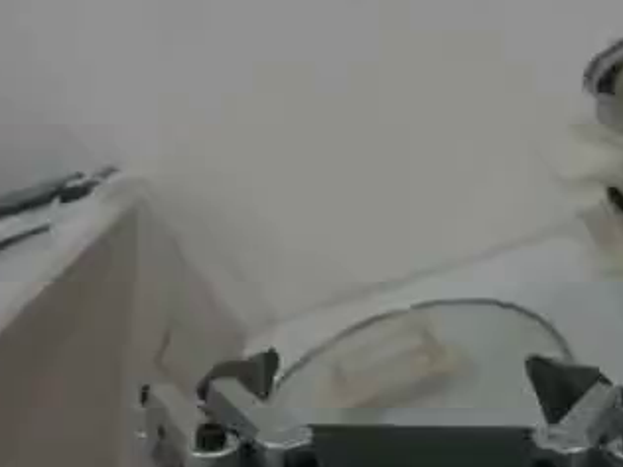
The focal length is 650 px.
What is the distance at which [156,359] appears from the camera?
2.661 ft

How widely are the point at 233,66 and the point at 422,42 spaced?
0.194 metres

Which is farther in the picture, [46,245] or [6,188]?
[6,188]

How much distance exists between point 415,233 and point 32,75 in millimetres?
438

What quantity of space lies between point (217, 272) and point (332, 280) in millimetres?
132

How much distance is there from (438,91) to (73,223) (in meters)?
0.377

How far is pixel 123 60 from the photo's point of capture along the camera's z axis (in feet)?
2.238

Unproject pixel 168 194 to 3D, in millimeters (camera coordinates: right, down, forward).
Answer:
(-155, -44, 734)

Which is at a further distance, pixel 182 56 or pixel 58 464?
pixel 58 464

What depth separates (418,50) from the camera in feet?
2.096

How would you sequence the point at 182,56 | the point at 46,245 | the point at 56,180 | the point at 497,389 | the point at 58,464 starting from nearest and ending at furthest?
the point at 497,389 < the point at 46,245 < the point at 182,56 < the point at 56,180 < the point at 58,464

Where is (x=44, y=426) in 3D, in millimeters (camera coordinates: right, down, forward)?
(-337, 245, 874)

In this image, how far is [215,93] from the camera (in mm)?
683

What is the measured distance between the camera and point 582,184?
1.071 feet

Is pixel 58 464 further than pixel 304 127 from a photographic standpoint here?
Yes

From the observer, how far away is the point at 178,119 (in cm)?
69.9

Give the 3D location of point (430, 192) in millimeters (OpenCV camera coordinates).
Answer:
(130, -45, 694)

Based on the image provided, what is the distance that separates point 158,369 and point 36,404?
173mm

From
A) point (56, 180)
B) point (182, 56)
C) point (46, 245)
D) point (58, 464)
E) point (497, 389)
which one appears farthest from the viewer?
point (58, 464)

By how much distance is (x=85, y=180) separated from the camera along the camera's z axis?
0.699 metres

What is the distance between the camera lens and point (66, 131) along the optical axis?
719 mm

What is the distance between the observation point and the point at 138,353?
815 mm

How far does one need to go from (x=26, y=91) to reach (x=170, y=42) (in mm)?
167
